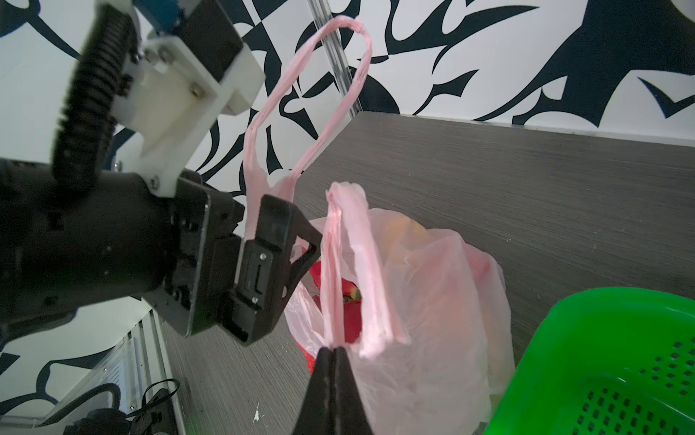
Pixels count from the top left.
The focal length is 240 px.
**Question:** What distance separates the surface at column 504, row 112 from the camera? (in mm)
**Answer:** That's 470 mm.

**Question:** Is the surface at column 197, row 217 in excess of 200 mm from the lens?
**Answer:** no

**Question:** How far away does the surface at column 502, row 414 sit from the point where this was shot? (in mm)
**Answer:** That's 176 mm.

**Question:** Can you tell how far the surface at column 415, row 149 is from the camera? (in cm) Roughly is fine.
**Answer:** 52 cm or so.

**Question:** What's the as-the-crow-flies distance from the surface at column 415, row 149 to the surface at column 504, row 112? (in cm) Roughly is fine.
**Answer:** Best guess: 17 cm.

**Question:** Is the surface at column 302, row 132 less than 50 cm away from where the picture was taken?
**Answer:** no

